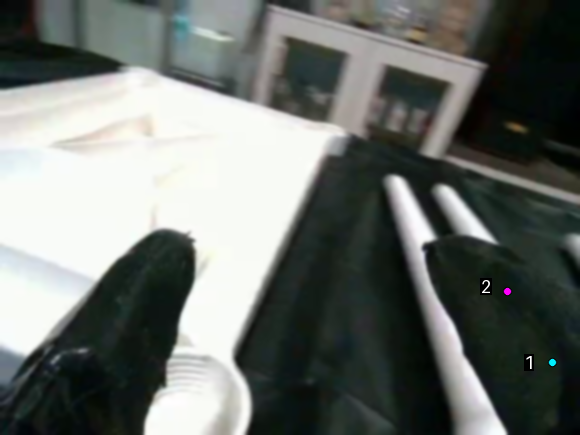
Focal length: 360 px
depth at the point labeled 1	6 cm
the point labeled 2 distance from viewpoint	7 cm
